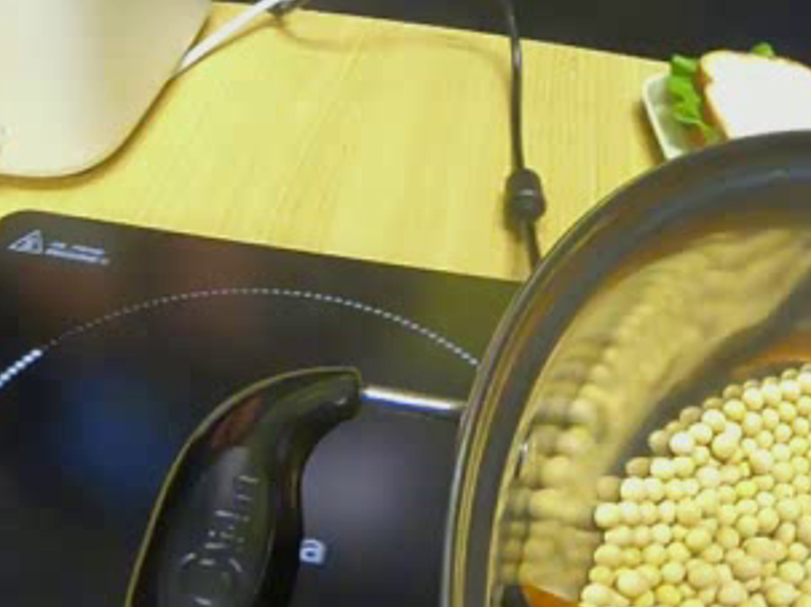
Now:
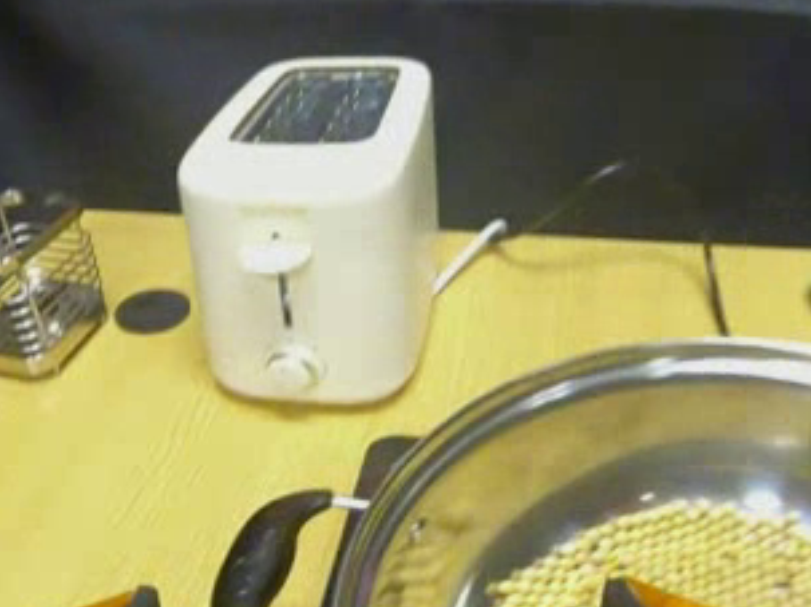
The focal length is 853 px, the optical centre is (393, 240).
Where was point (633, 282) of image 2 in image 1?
[424, 70]
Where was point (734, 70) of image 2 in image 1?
out of view
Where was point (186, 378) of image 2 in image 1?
out of view
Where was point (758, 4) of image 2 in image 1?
out of view
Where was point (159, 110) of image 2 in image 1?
out of view
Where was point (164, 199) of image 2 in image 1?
out of view
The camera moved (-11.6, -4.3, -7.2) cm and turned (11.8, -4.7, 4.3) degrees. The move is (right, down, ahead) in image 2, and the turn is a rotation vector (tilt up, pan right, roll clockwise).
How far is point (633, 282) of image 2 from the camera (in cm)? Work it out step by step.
Match in image 1: (424, 70)
Lens distortion: too large to triangulate
Depth by eye: about 59.1 cm
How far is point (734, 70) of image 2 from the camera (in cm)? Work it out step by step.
Match in image 1: out of view, so can't triangulate
Depth by eye: about 64.7 cm
